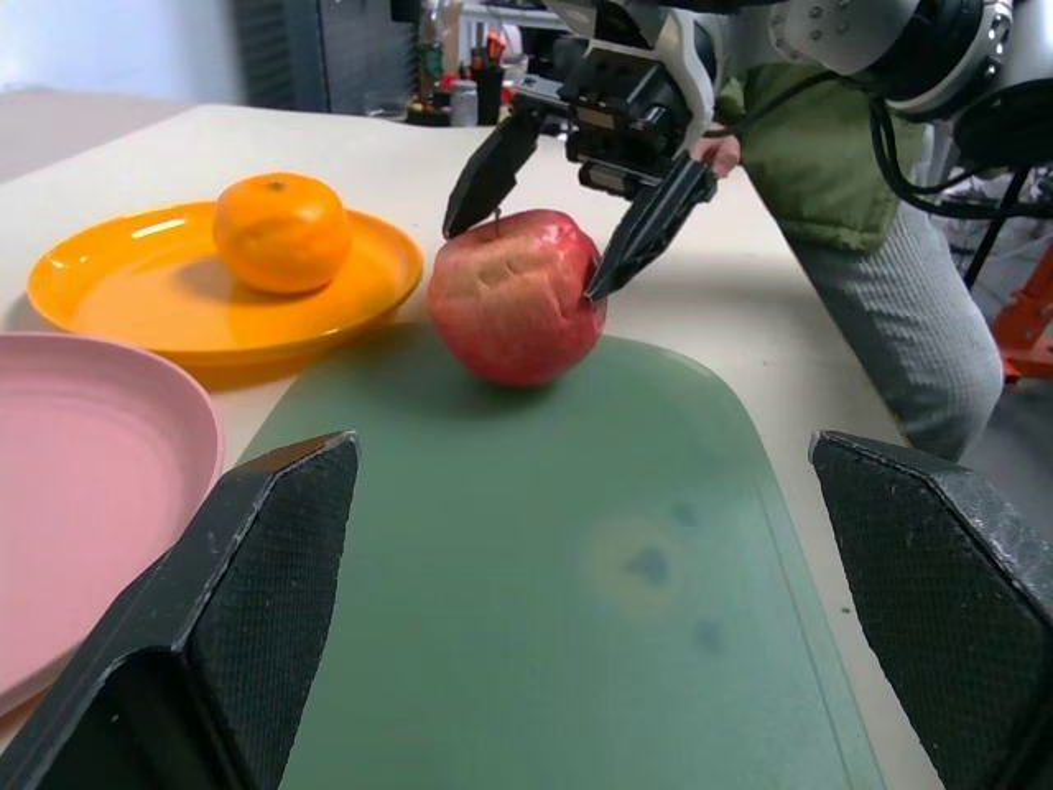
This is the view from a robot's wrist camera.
Q: gripper aperture needed for the apple at x=510, y=308?
(A) 28 cm
(B) 7 cm
(C) 14 cm
(D) 56 cm
A: B
Q: How wide is the orange at x=280, y=226, so I know how far to open the claw?
(A) 7 cm
(B) 4 cm
A: A
Q: Which is farther from the spot the photo was taken from, the orange at x=280, y=226 or the apple at x=510, y=308?
(A) the orange
(B) the apple
A: A
Q: Can you estimate how far the apple at x=510, y=308 is from the orange at x=280, y=226?
(A) 9 cm
(B) 15 cm
(C) 26 cm
A: B
